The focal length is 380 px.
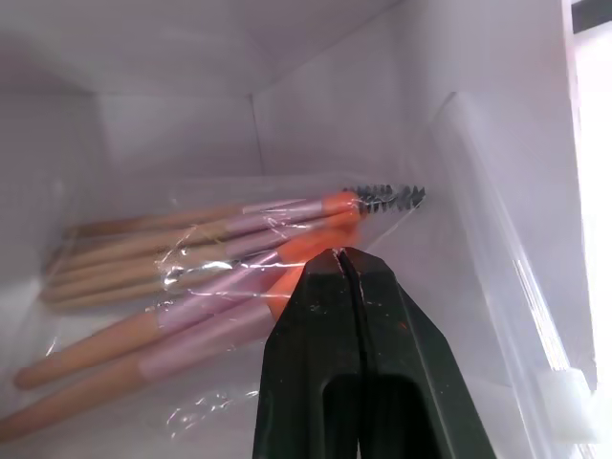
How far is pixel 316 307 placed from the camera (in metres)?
0.067

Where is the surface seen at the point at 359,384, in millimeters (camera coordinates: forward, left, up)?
(57, -8, -24)

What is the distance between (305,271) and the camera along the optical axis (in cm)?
8.6

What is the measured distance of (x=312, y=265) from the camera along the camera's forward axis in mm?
87

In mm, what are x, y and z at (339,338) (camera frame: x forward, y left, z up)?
(61, -5, -18)

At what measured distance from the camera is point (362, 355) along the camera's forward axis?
5.9 cm

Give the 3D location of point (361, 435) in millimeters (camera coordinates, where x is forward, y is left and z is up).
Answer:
(61, -9, -35)

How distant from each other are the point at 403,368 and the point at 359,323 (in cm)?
1.1

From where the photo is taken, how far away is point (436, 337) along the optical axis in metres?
0.066

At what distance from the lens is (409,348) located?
60 mm

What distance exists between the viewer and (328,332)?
62 millimetres

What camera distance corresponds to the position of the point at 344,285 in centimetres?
7.3

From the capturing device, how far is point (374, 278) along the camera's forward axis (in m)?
0.075
